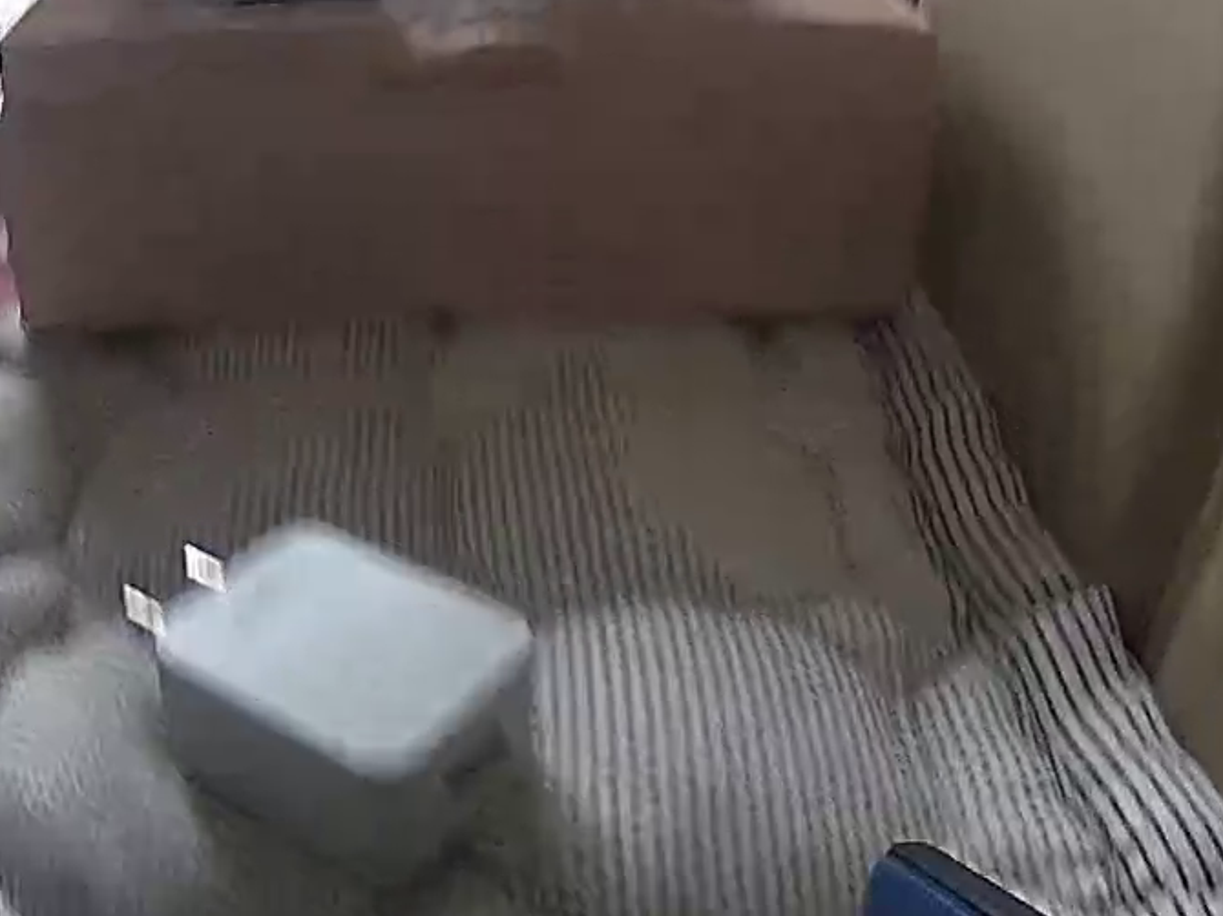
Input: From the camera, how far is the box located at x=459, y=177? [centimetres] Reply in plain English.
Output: Measured from the camera, the box located at x=459, y=177 is 27.0cm away.
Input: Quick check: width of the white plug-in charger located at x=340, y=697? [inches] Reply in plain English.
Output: The real width of the white plug-in charger located at x=340, y=697 is roughly 1.8in.
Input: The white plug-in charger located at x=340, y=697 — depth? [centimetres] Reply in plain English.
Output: The distance from the camera to the white plug-in charger located at x=340, y=697 is 16.2cm.
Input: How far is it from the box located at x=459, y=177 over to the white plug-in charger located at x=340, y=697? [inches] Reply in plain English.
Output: Taking depth into account, the box located at x=459, y=177 and the white plug-in charger located at x=340, y=697 are 5.6in apart.
